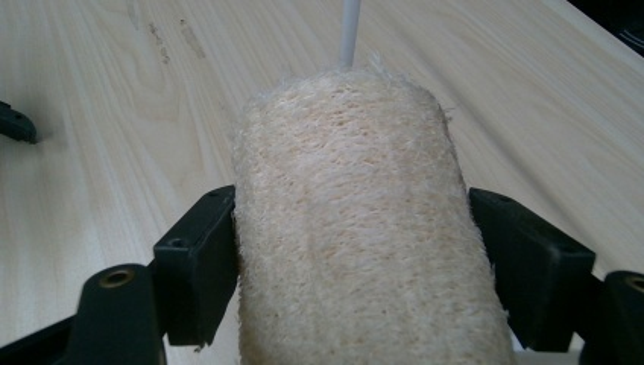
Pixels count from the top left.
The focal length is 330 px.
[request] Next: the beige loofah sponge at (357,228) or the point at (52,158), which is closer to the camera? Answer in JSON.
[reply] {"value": "beige loofah sponge at (357,228)"}
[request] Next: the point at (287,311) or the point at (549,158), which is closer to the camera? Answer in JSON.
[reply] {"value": "point at (287,311)"}
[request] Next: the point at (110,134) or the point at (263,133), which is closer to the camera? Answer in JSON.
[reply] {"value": "point at (263,133)"}
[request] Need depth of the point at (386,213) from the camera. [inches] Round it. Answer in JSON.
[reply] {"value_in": 3}
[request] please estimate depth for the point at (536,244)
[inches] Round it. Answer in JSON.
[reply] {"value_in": 3}
